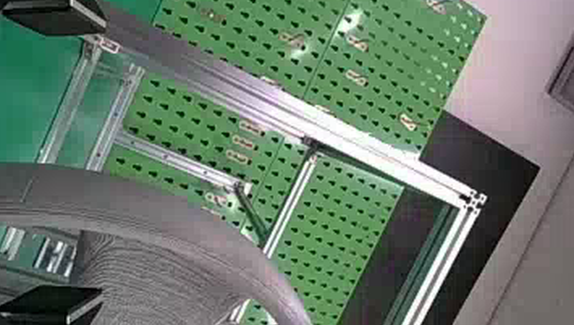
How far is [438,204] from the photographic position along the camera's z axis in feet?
4.641

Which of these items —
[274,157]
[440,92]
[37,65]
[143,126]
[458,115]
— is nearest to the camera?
[37,65]

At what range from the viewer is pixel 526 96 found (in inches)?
60.20

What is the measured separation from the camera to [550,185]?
1651 mm

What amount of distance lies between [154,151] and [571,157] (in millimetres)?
1827

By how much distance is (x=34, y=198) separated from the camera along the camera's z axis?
108 mm

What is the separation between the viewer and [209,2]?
998 millimetres

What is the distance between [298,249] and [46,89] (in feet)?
3.052

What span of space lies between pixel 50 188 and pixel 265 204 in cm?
105.1

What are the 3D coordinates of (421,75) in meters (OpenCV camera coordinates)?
(0.469, -0.307, 1.241)

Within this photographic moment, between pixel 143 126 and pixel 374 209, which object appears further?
pixel 374 209

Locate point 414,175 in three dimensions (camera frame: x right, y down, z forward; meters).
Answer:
(0.106, 0.011, 0.297)

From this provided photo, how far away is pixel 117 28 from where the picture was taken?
21.5 cm

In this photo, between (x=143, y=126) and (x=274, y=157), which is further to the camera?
(x=274, y=157)

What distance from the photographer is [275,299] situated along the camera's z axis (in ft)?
0.535

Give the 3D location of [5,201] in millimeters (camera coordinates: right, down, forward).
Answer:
(-88, 12, 104)

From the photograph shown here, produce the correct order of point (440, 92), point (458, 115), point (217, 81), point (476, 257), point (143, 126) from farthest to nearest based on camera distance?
point (476, 257), point (458, 115), point (440, 92), point (143, 126), point (217, 81)

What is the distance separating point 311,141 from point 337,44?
0.585 meters

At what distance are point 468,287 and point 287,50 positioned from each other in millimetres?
1292

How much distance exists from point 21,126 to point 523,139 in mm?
1776

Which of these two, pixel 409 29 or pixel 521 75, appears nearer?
pixel 409 29

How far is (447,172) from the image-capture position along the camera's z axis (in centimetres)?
142.3

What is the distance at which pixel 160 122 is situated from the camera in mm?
1012
